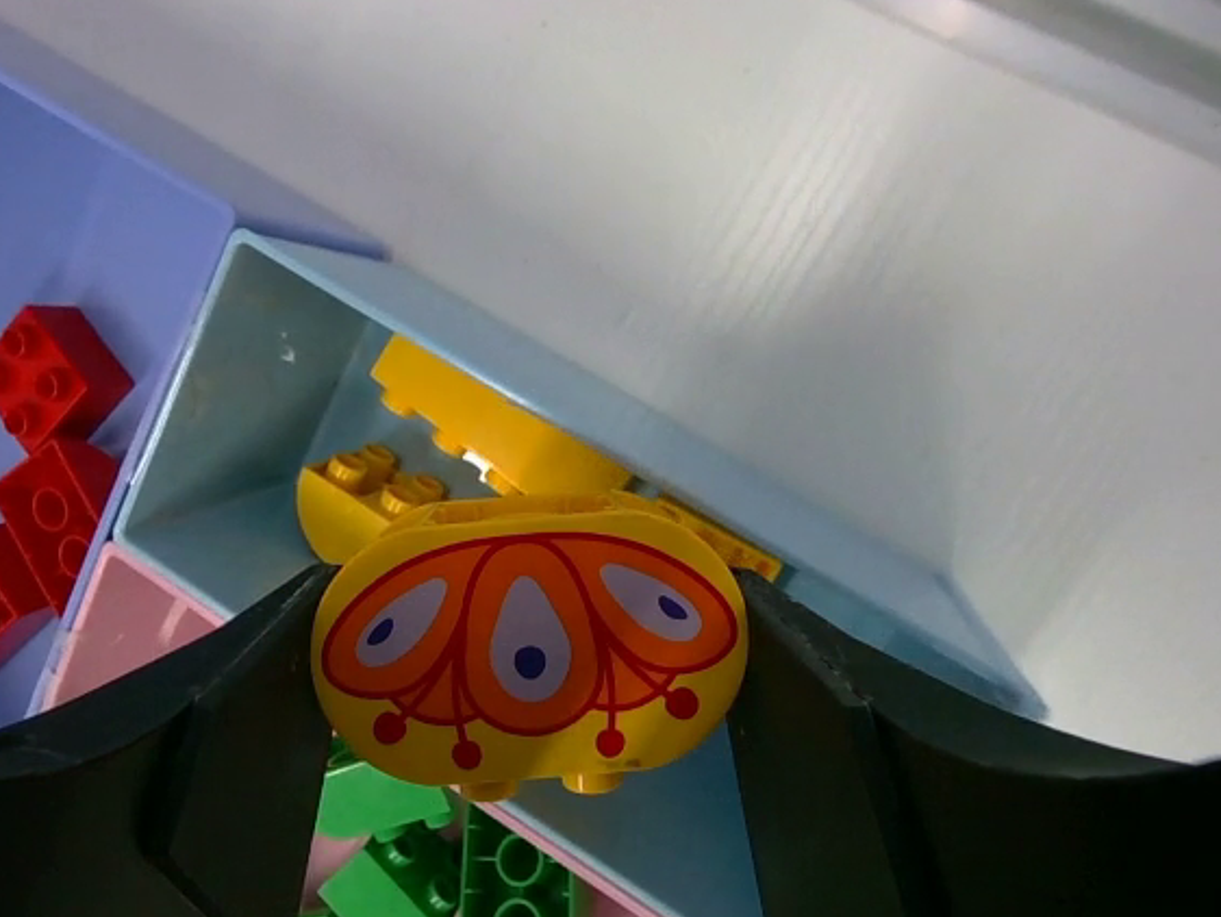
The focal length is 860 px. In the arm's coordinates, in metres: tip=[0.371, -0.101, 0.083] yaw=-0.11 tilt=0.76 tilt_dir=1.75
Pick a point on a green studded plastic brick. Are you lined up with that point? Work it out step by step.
Green studded plastic brick: pixel (520, 900)
Spot straight below the gripper: (529, 587)
Gap right in the picture ~ -0.019 m
Gap up in the picture ~ -0.099 m
Picture right, in the arm's axes = (cos(yaw), sin(yaw)) = (cos(-0.11), sin(-0.11)) = (0.994, -0.110)
Picture up, in the arm's axes = (-sin(yaw), cos(yaw)) = (0.110, 0.994)
Move = gap right * picture right + gap up * picture up = -0.019 * (0.994, -0.110) + (-0.099) * (0.110, 0.994) = (-0.030, -0.096) m
Goal = tip + move = (0.371, -0.101) + (-0.030, -0.096) = (0.341, -0.197) m
Length of the move = sqrt((-0.030)**2 + (-0.096)**2) = 0.101 m
Lined up (within 0.02 m)? 0.101 >= 0.02, so no
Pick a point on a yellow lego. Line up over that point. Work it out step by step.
Yellow lego: pixel (509, 639)
Spot straight below the gripper: (529, 587)
Gap right in the picture ~ 0.007 m (measured parallel to the ground, though from here the point appears left of the landing spot)
Gap up in the picture ~ 0.001 m
Picture right, in the arm's axes = (cos(yaw), sin(yaw)) = (cos(-0.11), sin(-0.11)) = (0.994, -0.110)
Picture up, in the arm's axes = (-sin(yaw), cos(yaw)) = (0.110, 0.994)
Move = gap right * picture right + gap up * picture up = 0.007 * (0.994, -0.110) + 0.001 * (0.110, 0.994) = (0.007, 0.000) m
Goal = tip + move = (0.371, -0.101) + (0.007, 0.000) = (0.378, -0.101) m
Length of the move = sqrt(0.007**2 + 0.000**2) = 0.007 m
Already lined up (within 0.02 m)? 0.007 < 0.02, so yes
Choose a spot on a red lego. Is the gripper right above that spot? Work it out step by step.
Red lego: pixel (51, 379)
Spot straight below the gripper: (529, 587)
Gap right in the picture ~ -0.157 m
Gap up in the picture ~ 0.035 m
Picture right, in the arm's axes = (cos(yaw), sin(yaw)) = (cos(-0.11), sin(-0.11)) = (0.994, -0.110)
Picture up, in the arm's axes = (-sin(yaw), cos(yaw)) = (0.110, 0.994)
Move = gap right * picture right + gap up * picture up = -0.157 * (0.994, -0.110) + 0.035 * (0.110, 0.994) = (-0.152, 0.052) m
Goal = tip + move = (0.371, -0.101) + (-0.152, 0.052) = (0.219, -0.049) m
Length of the move = sqrt((-0.152)**2 + 0.052**2) = 0.161 m
Lined up (within 0.02 m)? 0.161 >= 0.02, so no
